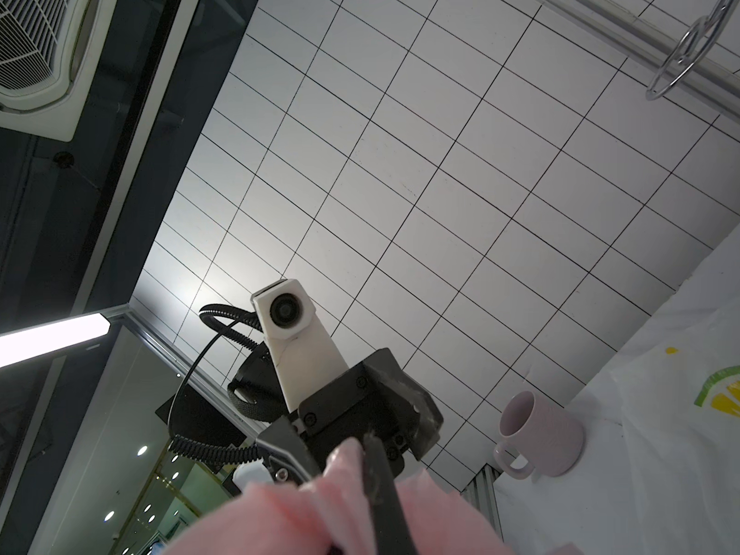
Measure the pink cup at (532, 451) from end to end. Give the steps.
Actual size ≈ 14.5 cm
Opposite edges: (521, 479), (554, 402)
Size in the image = √((554 - 521)² + (479 - 402)²) = 84 px
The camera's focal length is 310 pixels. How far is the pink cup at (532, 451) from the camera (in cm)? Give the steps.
Depth = focal length × actual size / size in the image = 310 × 14.5 / 84 = 53.5 cm
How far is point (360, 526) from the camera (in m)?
0.062
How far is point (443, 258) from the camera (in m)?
0.638
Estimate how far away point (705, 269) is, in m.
0.484
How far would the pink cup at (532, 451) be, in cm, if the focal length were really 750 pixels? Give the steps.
Depth = focal length × actual size / size in the image = 750 × 14.5 / 84 = 129.5 cm
